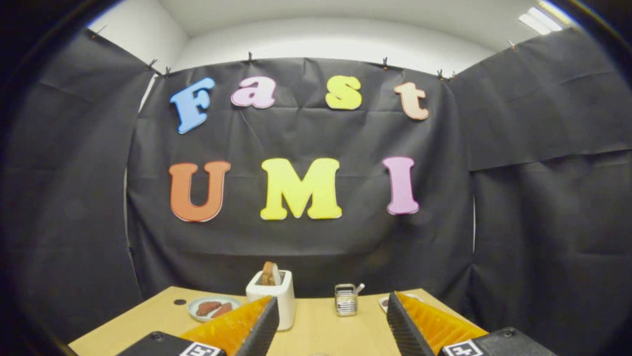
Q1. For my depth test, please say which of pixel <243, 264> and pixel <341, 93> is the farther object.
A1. pixel <341, 93>

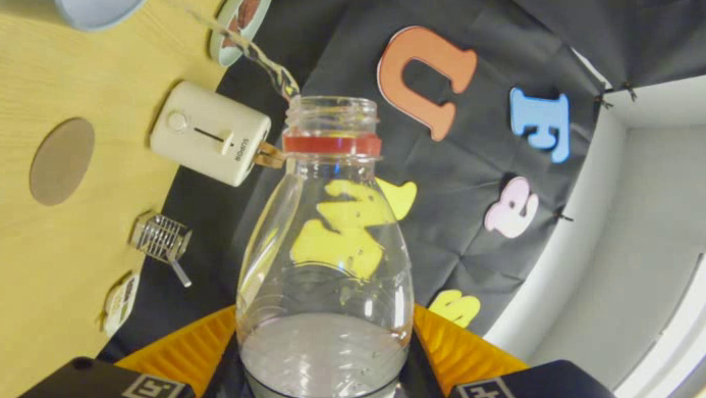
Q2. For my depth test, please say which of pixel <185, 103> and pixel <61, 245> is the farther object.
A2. pixel <185, 103>

